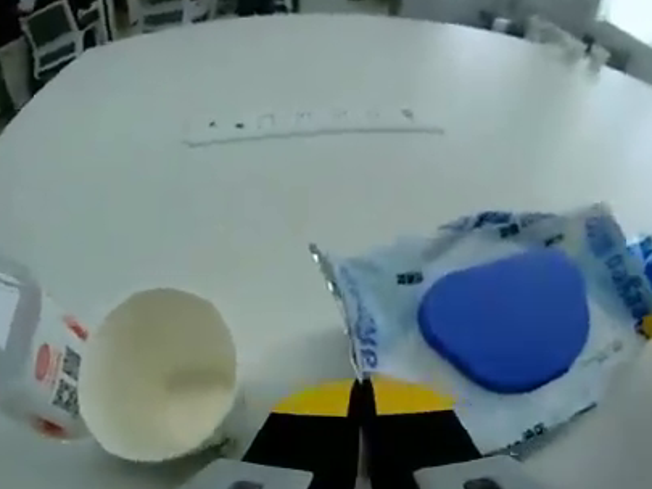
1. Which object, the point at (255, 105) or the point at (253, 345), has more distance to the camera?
point at (255, 105)
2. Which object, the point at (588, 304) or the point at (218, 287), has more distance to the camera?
point at (218, 287)
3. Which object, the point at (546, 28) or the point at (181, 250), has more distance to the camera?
point at (546, 28)
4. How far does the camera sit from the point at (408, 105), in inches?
15.8
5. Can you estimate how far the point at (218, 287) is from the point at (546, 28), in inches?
78.0
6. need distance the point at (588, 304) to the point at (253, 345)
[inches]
8.2
